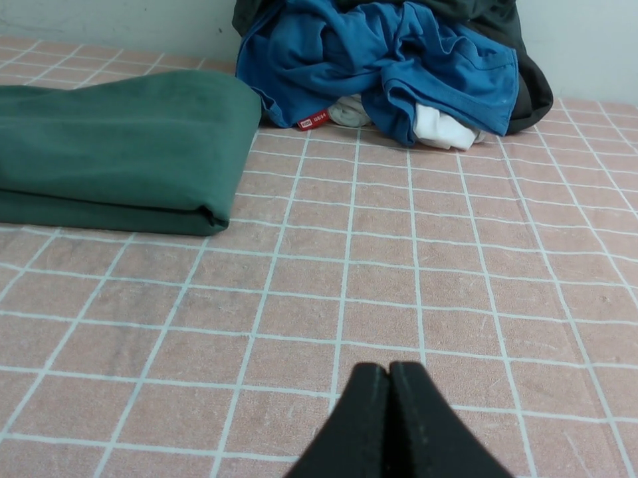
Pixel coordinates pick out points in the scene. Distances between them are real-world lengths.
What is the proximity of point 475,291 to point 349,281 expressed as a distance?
0.085 meters

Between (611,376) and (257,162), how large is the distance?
1.086 ft

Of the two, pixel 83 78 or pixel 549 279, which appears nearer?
pixel 549 279

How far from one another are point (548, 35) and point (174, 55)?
45.6 centimetres

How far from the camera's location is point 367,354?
0.341m

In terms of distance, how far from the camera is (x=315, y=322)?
36.1cm

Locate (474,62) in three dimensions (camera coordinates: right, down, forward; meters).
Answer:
(0.151, -0.172, 0.580)

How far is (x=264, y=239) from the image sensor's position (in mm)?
432

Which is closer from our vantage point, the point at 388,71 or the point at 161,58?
the point at 388,71

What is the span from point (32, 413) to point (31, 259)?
0.424 feet

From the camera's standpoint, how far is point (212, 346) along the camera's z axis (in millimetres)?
340

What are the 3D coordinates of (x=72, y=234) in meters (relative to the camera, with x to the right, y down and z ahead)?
(-0.164, -0.003, 0.420)

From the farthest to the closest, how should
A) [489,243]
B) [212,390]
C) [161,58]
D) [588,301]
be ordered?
[161,58], [489,243], [588,301], [212,390]

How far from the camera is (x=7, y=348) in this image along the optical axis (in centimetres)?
33.0

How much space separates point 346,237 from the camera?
442 millimetres

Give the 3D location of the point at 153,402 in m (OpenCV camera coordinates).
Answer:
(-0.081, 0.081, 0.305)

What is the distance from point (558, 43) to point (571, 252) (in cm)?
38.2

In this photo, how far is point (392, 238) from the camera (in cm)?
44.5

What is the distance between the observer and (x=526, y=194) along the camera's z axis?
0.520 metres

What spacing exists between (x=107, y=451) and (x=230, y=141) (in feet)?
0.875

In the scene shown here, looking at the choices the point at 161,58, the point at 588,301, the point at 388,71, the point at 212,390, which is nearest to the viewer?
the point at 212,390

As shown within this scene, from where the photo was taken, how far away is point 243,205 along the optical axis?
18.47 inches

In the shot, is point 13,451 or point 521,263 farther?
point 521,263
